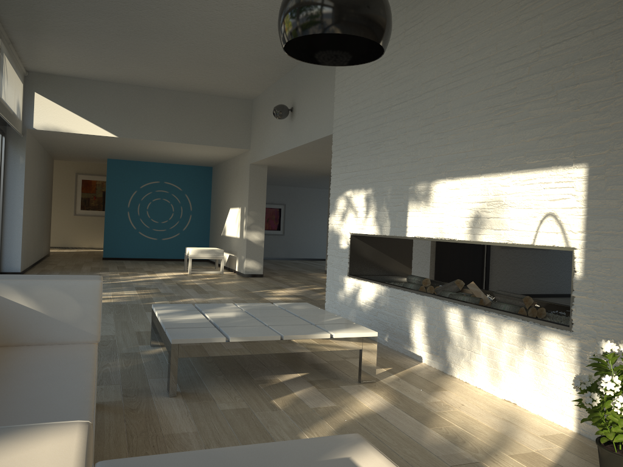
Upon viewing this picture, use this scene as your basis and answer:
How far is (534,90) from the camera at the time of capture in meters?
2.92

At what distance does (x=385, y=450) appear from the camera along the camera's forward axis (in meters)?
2.27

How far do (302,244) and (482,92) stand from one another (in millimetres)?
11287

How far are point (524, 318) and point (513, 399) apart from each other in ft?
1.49

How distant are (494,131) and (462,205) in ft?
1.69

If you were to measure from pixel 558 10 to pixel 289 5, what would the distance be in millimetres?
2123

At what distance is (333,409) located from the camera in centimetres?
276

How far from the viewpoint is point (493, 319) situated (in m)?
3.15

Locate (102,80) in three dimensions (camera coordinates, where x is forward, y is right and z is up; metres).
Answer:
(8.38, -3.25, 2.27)

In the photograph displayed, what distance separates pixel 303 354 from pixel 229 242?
22.5 ft

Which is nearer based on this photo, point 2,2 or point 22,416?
point 22,416

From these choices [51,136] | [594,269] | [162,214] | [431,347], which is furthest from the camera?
[162,214]

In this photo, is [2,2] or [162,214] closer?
[2,2]

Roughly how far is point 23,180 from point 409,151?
639 centimetres

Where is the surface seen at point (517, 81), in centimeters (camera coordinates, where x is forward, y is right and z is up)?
(304, 116, 82)

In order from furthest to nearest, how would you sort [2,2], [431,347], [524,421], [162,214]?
1. [162,214]
2. [2,2]
3. [431,347]
4. [524,421]

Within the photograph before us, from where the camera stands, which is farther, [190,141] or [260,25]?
[190,141]

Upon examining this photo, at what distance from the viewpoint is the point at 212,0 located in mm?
5161

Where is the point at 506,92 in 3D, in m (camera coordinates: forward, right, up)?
(3.14, 1.14, 0.78)

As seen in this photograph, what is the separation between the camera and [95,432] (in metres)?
2.34

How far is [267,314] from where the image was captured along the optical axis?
12.3ft

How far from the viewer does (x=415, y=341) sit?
3920mm

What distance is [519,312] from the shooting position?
3285 mm
